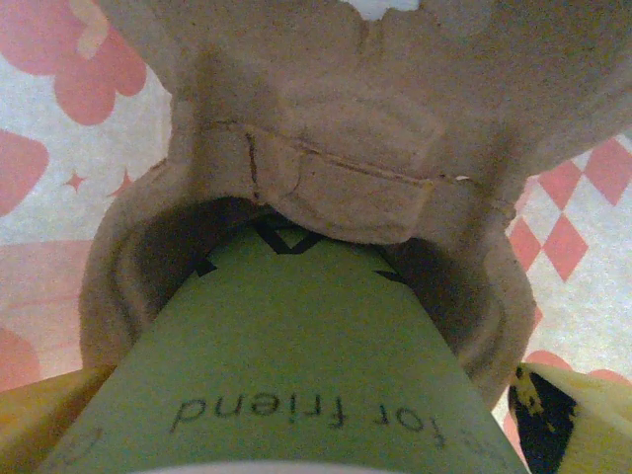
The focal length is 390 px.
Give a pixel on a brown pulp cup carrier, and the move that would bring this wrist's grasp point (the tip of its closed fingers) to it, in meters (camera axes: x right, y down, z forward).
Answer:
(336, 158), offset (0.005, -0.054, 0.001)

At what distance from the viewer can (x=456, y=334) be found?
11.3cm

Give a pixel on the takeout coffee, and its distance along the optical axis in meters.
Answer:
[297, 337], 0.072 meters

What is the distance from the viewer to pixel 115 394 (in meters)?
0.06

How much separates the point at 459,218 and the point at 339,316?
1.68 inches

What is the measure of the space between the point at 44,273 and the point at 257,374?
11.1cm

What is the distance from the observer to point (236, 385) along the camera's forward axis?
0.203 ft

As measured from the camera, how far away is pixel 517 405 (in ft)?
0.30

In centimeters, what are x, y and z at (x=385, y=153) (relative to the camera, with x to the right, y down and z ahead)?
(1.8, -2.0, 9.3)

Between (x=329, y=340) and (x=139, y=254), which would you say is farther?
(x=139, y=254)

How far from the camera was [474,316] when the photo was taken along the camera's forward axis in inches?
4.25

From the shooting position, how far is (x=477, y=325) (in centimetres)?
10.8

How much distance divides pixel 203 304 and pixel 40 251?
0.09 metres

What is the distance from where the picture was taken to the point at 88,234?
0.424 feet

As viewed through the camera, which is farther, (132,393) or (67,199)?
(67,199)

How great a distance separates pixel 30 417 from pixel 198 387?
0.104 ft

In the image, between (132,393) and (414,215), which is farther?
(414,215)

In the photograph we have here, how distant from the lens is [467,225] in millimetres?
98

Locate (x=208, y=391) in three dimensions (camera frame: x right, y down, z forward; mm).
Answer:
(-16, 24, 61)
